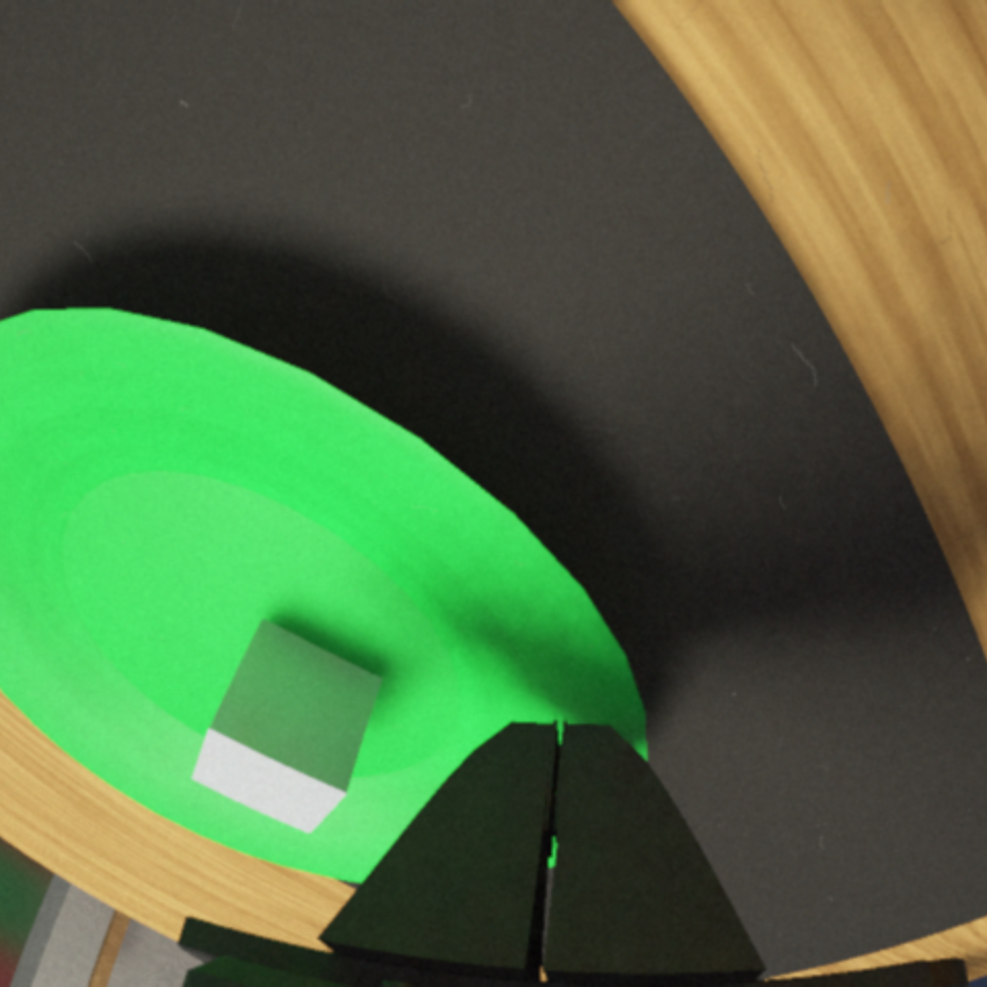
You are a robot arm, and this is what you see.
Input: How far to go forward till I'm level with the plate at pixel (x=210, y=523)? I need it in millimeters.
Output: 19 mm along the approach axis.
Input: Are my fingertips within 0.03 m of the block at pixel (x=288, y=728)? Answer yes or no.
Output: no
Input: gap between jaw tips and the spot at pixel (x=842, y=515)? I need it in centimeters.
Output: Estimated at 6.3 cm.
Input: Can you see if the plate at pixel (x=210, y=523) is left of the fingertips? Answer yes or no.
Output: yes
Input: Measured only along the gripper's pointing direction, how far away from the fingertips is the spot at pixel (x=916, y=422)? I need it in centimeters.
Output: Something like 2.5 cm.
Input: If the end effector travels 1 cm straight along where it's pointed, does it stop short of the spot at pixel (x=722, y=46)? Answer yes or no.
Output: yes
